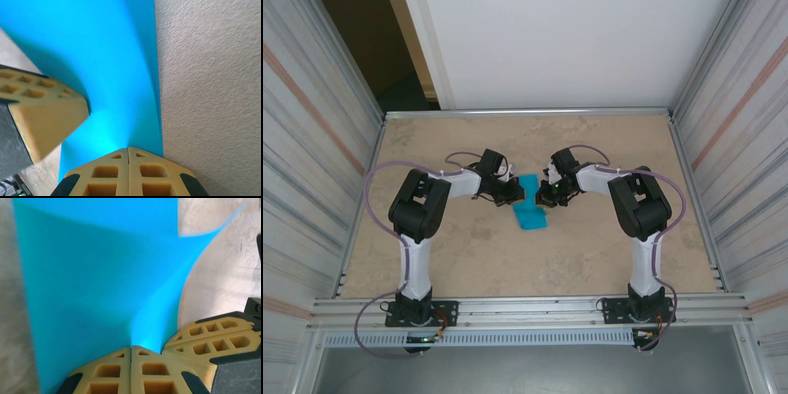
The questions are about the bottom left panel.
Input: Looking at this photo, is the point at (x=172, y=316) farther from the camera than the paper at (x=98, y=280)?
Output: Yes.
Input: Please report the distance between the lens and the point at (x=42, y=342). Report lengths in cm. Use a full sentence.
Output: Measured from the camera, the point at (x=42, y=342) is 5.6 centimetres away.
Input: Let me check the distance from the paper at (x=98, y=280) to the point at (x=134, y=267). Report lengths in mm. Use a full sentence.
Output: Between the paper at (x=98, y=280) and the point at (x=134, y=267), the distance is 21 millimetres.
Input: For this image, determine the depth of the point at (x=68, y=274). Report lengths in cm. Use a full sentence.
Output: The range from the camera to the point at (x=68, y=274) is 5.7 centimetres.
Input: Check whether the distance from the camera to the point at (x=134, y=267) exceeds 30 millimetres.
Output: Yes.
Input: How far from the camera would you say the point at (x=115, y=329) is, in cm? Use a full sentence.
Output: Measured from the camera, the point at (x=115, y=329) is 8.0 centimetres away.
